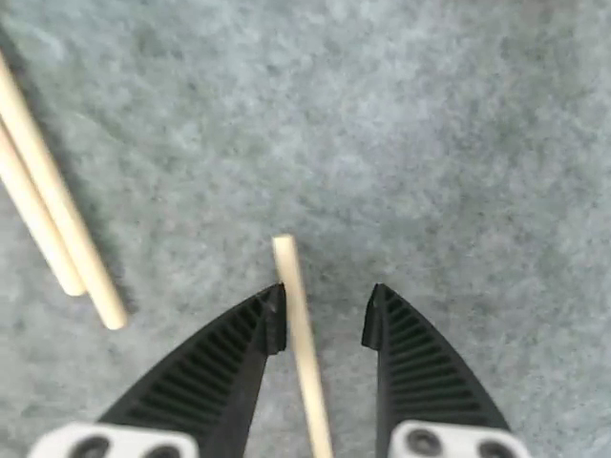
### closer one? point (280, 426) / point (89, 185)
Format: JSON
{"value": "point (89, 185)"}

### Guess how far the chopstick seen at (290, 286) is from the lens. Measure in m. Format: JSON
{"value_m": 0.127}

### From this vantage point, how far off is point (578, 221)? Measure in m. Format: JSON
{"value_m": 0.142}

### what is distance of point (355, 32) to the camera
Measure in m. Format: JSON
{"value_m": 0.119}

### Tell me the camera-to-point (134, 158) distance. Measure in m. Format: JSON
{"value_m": 0.115}

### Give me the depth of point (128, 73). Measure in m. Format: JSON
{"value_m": 0.112}

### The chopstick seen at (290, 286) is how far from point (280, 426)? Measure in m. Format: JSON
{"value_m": 0.047}

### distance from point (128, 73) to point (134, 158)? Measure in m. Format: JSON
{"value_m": 0.022}

